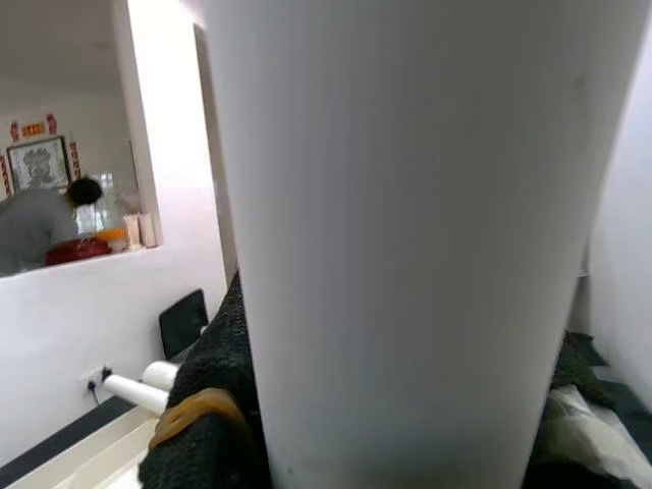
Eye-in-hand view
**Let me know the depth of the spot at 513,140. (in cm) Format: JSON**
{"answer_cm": 4.7}

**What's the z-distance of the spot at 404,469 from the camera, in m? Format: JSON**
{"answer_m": 0.061}

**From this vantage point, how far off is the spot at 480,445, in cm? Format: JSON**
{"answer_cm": 6.2}

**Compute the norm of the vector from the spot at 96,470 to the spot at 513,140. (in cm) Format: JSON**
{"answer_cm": 57.4}

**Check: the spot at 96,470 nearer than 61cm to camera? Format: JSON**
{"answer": true}

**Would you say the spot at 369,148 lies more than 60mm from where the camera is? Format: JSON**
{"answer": false}

